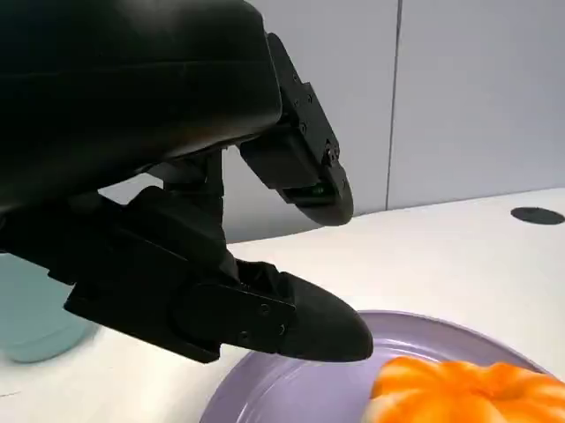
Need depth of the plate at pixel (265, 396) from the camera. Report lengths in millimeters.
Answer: 206 mm.
